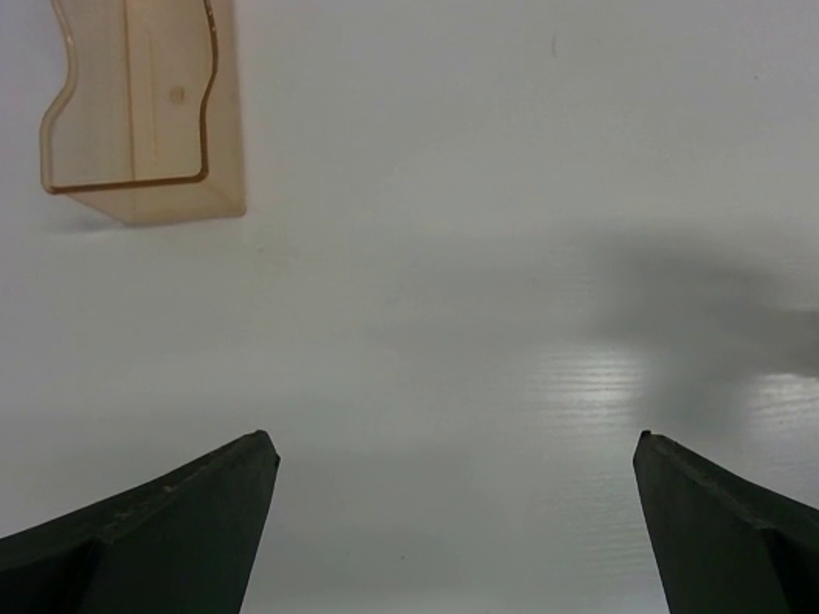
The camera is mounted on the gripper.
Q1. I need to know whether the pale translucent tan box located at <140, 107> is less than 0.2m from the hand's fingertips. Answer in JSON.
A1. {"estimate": false}

